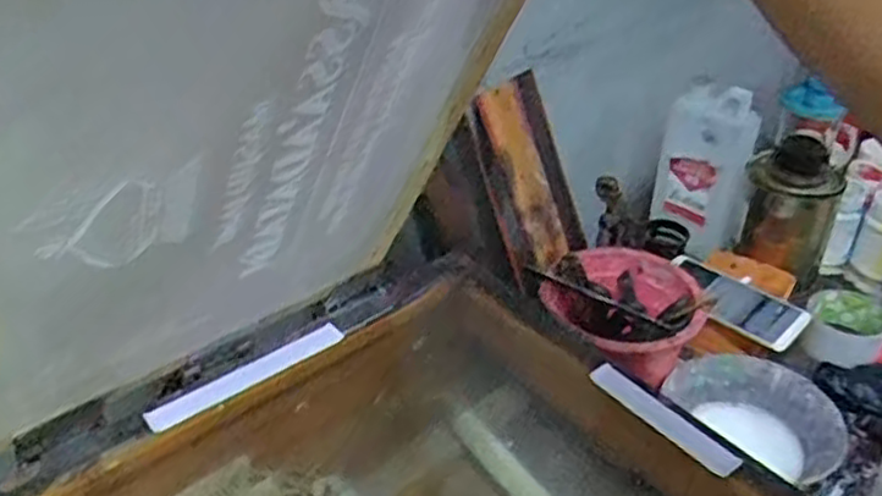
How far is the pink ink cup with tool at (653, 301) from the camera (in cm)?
78.1
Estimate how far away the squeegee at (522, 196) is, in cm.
88.8
